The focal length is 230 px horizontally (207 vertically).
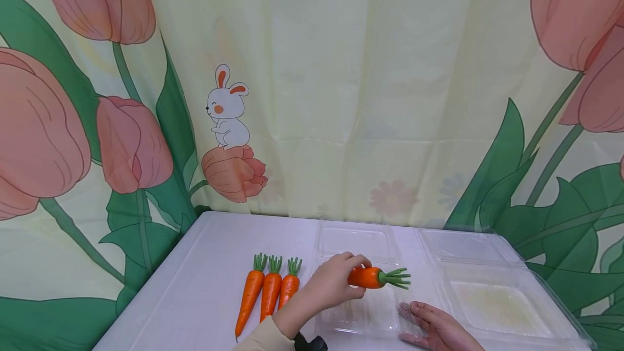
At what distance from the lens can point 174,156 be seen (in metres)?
0.733

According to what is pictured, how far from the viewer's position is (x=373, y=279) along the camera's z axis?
17.26 inches

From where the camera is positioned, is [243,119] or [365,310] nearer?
[365,310]

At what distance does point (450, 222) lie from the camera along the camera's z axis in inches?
28.99

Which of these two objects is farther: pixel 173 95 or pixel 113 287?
pixel 173 95

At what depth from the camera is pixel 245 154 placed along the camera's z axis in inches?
28.05

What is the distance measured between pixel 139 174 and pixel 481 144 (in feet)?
2.999

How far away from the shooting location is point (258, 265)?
1.988 ft

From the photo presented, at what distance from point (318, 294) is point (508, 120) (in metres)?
0.611

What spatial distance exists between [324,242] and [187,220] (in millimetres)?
457

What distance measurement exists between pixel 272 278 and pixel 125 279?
354 millimetres

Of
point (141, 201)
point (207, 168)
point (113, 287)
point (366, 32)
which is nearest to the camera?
point (366, 32)

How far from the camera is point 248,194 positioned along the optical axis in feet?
2.582

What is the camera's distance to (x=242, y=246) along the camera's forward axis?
0.692 metres

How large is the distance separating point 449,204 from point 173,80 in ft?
2.909

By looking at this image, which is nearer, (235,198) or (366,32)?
(366,32)

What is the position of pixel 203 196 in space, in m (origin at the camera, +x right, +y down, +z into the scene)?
(-0.385, 0.085, 0.834)

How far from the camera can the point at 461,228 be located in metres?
0.728

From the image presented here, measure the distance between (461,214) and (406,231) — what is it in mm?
181

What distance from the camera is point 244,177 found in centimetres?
76.2

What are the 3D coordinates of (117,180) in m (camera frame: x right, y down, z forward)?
(-0.455, 0.012, 0.540)

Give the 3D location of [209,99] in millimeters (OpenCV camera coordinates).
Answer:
(-259, -220, 594)

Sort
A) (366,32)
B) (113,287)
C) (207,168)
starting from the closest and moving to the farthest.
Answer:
(366,32) → (113,287) → (207,168)
